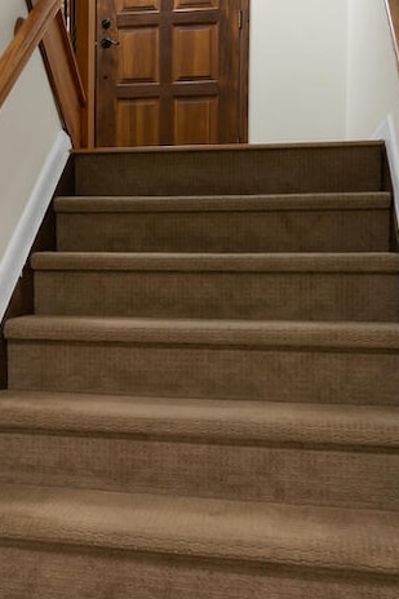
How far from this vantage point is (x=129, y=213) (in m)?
2.60

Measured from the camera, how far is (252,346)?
203 cm

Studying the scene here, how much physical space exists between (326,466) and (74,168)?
1.61 meters

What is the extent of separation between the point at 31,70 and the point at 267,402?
1343 millimetres

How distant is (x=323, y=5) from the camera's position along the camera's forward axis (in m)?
4.41

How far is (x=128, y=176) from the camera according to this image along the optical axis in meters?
2.83

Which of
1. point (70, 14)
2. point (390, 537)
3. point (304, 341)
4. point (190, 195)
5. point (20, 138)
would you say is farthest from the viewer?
point (70, 14)

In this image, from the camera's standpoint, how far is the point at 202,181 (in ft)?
9.20

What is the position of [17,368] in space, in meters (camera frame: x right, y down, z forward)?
(-0.51, 0.19, 2.10)

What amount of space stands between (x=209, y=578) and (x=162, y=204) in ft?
4.53

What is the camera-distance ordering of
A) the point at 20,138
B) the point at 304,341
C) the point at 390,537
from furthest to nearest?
the point at 20,138, the point at 304,341, the point at 390,537

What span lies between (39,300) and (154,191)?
0.69 metres

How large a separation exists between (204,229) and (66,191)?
58 cm

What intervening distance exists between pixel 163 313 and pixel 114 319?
0.16 metres

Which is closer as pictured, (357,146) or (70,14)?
(357,146)

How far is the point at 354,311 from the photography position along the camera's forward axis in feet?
7.34

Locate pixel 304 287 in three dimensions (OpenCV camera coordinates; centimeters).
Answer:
(30, -3, 226)

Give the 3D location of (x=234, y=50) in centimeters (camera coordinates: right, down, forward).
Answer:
(19, -140, 451)

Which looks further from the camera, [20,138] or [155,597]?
[20,138]

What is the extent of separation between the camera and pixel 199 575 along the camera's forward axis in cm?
153

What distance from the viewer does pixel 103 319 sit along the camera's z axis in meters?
2.24

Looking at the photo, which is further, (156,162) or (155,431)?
(156,162)

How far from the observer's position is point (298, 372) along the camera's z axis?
6.59ft
